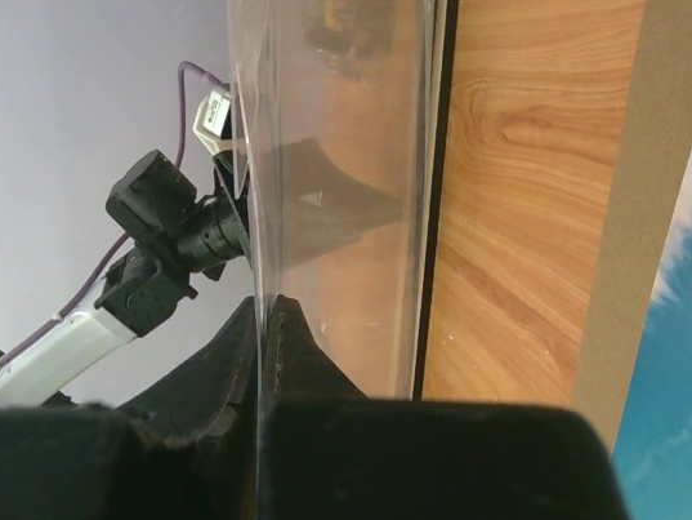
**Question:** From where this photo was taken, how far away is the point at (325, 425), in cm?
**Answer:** 3.3 centimetres.

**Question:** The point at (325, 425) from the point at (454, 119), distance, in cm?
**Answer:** 37.0 centimetres.

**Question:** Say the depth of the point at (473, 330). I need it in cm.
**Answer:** 36.3 centimetres.

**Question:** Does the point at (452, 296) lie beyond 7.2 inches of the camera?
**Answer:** Yes.

